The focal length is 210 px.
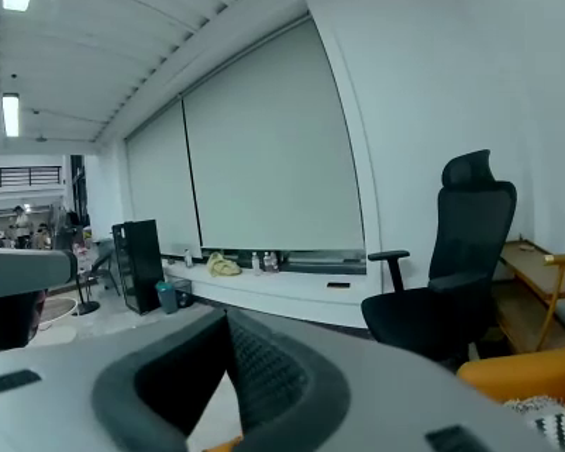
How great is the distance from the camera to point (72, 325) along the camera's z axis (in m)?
1.429

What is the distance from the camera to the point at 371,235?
4.463 ft

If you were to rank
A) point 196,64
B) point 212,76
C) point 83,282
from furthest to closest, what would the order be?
point 83,282
point 212,76
point 196,64

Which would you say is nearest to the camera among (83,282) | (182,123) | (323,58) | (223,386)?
(223,386)

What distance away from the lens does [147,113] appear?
230.2 cm

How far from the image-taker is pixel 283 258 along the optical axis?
2.139m

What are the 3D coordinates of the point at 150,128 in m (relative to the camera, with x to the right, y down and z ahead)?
(-1.871, -1.420, 2.489)

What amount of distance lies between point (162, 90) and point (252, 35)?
4.140ft

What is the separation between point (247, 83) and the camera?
1720 mm

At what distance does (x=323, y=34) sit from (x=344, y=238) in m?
1.477

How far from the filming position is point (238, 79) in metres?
1.747

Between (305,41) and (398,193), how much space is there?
1.387 metres

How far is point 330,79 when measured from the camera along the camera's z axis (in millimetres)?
1425

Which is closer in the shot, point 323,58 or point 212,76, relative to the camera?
point 323,58

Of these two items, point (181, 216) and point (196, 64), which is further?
point (181, 216)

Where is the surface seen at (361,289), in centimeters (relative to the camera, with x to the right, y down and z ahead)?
(53.8, 42.4, 144.9)

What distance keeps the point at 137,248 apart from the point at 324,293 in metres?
1.851

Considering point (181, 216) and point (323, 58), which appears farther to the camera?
point (181, 216)

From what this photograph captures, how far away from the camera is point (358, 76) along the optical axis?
1197 millimetres

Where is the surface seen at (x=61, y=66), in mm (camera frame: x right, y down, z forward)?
(-2194, -1668, 1071)

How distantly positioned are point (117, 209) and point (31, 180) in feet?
17.716

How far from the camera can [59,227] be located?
1.599 metres

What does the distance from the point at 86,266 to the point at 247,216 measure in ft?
9.894
